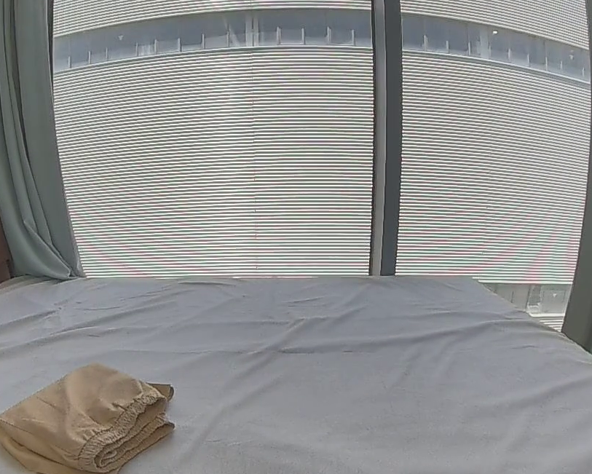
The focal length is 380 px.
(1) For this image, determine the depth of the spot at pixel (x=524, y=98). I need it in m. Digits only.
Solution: 1.463
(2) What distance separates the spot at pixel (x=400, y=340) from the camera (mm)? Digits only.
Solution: 860
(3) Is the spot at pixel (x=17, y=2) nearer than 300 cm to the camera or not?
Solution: yes
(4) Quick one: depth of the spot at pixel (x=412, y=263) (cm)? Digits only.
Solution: 152.6
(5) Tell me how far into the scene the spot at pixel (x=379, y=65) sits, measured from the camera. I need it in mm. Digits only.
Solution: 1446
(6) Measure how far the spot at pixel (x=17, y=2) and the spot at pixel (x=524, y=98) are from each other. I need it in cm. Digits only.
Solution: 209.6
